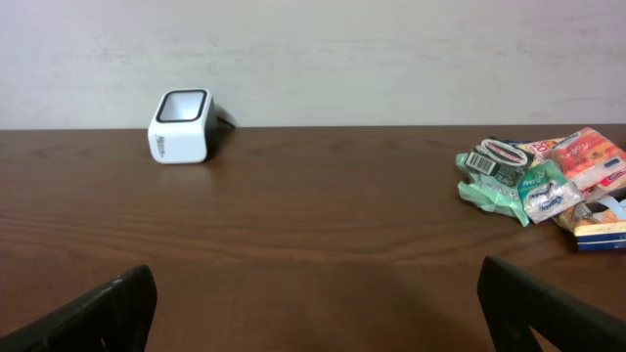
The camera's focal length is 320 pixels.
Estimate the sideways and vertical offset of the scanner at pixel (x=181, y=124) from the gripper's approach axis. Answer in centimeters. left 19.8 and down 5.9
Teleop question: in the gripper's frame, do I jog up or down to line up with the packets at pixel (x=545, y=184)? down
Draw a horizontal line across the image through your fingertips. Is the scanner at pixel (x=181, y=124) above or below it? Above
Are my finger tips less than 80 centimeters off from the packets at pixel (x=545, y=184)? Yes
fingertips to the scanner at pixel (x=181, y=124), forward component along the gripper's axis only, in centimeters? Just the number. 39.4
